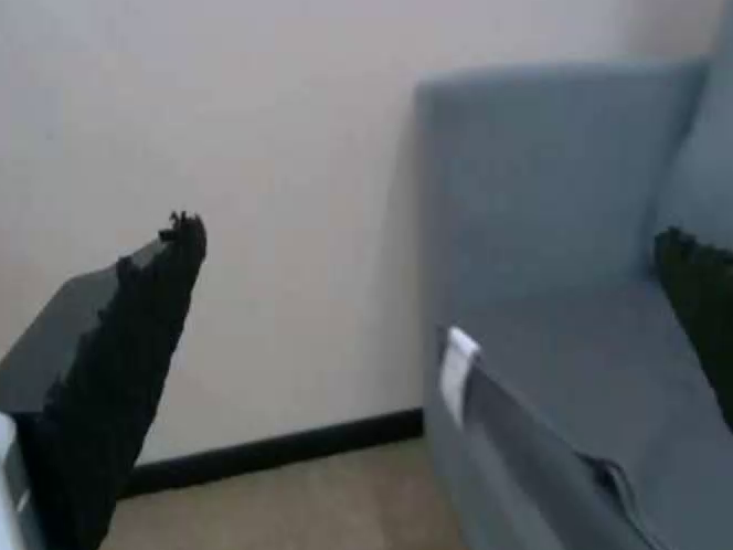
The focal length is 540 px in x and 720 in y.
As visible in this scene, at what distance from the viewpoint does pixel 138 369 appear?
97 mm

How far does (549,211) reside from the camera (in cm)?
94.0

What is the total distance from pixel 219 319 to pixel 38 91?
427 millimetres

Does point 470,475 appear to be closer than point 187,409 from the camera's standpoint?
Yes

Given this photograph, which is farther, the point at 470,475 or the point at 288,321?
the point at 288,321

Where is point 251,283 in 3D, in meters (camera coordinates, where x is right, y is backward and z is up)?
(-0.220, -1.038, -0.011)

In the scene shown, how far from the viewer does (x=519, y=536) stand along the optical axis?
624 mm

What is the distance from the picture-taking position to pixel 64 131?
93.2 centimetres

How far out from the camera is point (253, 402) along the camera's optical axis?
1078mm

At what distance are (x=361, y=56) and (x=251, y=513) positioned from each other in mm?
666

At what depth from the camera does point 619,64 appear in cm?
94.8

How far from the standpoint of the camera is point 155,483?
105.6 centimetres

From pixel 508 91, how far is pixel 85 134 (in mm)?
743

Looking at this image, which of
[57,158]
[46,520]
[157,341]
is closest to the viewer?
[46,520]

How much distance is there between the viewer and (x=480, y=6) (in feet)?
3.38

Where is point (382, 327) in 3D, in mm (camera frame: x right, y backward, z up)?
(34, -1106, -79)

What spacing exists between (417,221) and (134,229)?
21.07 inches

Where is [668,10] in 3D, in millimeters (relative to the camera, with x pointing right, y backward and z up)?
(648, -1103, 425)

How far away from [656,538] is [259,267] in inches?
30.43

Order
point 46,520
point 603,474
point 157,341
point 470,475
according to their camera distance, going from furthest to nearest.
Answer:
point 470,475
point 603,474
point 157,341
point 46,520

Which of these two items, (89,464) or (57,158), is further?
(57,158)

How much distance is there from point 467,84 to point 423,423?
54.1 cm

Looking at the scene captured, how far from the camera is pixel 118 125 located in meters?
0.95
